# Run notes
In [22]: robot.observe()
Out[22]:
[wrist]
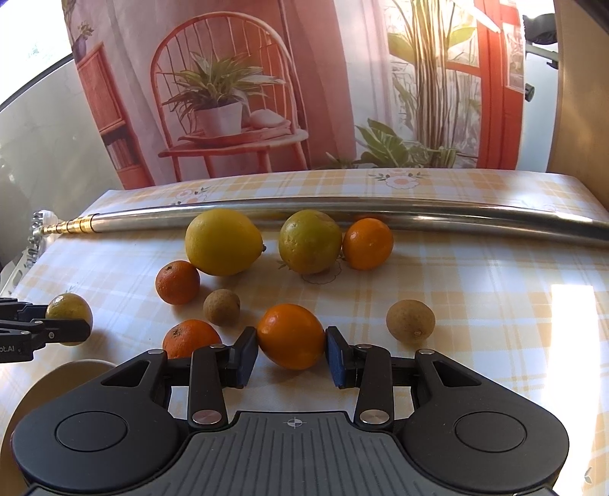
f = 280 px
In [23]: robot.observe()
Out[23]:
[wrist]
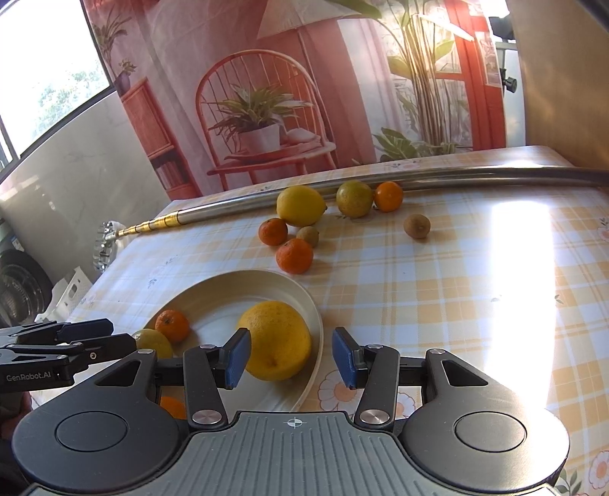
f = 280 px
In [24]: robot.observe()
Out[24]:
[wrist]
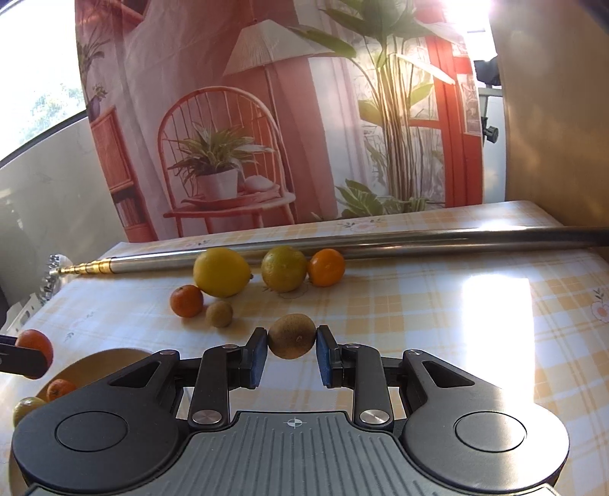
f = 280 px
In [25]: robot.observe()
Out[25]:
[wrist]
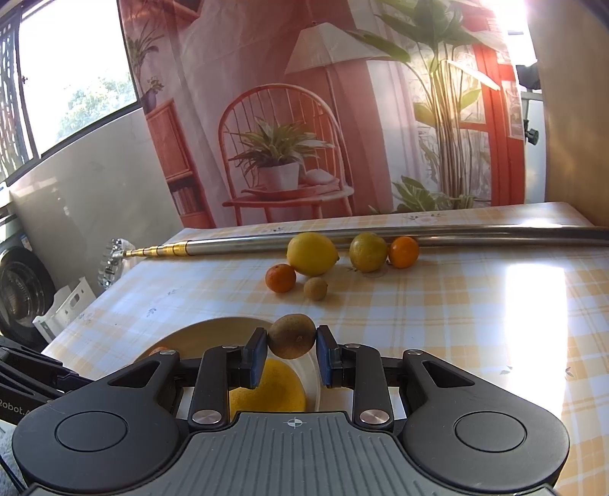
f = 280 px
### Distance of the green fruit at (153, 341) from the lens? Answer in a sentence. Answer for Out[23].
The distance from the camera to the green fruit at (153, 341) is 0.232 metres.

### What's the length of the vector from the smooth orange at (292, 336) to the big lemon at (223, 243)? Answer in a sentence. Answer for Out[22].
The vector from the smooth orange at (292, 336) to the big lemon at (223, 243) has a length of 0.107 metres.

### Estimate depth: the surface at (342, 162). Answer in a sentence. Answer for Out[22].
The distance from the camera to the surface at (342, 162) is 0.655 metres.

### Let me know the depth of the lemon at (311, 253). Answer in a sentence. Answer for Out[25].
In camera coordinates, the lemon at (311, 253) has a depth of 0.345 metres.

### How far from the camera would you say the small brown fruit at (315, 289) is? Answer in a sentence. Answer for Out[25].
The distance between the lens and the small brown fruit at (315, 289) is 0.313 metres.

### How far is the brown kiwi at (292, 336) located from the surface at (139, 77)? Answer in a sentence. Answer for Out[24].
Taking depth into account, the brown kiwi at (292, 336) and the surface at (139, 77) are 0.956 metres apart.

